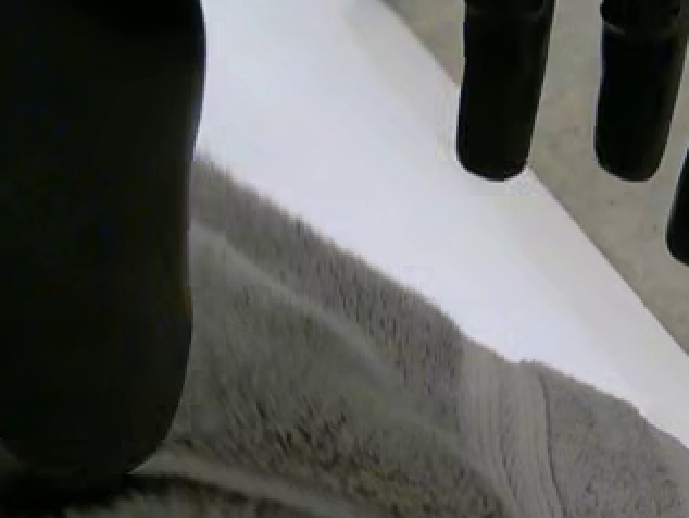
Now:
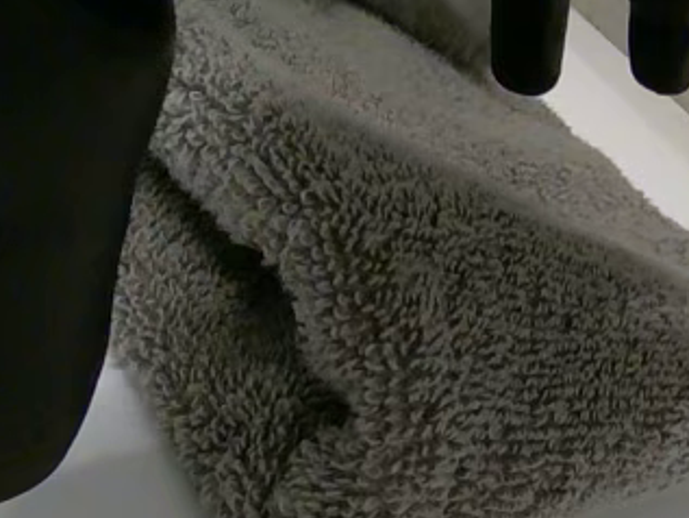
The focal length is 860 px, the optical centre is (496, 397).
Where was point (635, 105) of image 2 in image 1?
[594, 311]
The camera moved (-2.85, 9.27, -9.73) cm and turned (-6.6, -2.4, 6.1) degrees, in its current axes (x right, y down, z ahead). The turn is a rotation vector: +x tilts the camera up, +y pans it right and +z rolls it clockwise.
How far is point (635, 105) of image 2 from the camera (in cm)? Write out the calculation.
In image 1: (594, 311)
Lens distortion: small
With the camera's turn undone = (594, 311) rotated by (6.6, 2.4, -6.1) degrees = (618, 197)
Disparity in y = 197 - 105 = 92 px
Pixels from centre = 197 - 397 = -200 px
Depth = (focal length * move down - pixels from centre * move ahead) / disparity = (860 * 9.27 - (-200) * (-9.73)) / 92 = (7972.2 - 1946) / 92 = 6026.2 / 92 = 65.5 cm
